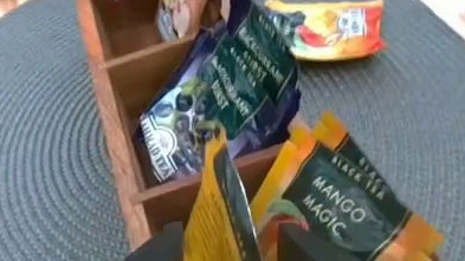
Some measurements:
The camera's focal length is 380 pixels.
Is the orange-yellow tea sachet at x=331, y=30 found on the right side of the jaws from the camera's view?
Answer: yes
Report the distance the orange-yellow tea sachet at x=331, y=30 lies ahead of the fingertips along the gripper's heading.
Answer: 15.4 cm
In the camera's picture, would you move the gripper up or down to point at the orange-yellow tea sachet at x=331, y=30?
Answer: up
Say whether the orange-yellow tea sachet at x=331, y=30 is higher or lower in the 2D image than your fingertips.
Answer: higher
